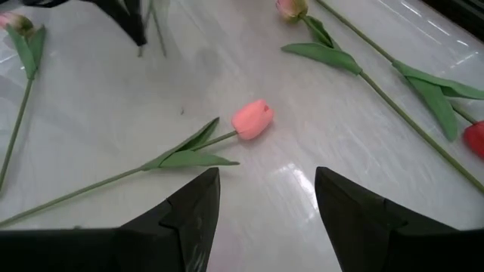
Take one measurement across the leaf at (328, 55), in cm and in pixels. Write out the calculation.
True size: about 8.9 cm
Opposite edges: (291, 44), (359, 66)
Size in the image = sqrt((359 - 291)^2 + (66 - 44)^2) = 71 px
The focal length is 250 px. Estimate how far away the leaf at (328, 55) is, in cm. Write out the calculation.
Depth = focal length * true size / size in the image = 250 * 8.9 / 71 = 31.3 cm
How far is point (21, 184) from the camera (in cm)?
29.3
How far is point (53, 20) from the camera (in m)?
0.431
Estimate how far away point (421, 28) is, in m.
0.300
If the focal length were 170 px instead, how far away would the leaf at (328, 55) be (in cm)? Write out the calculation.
Depth = focal length * true size / size in the image = 170 * 8.9 / 71 = 21.3 cm
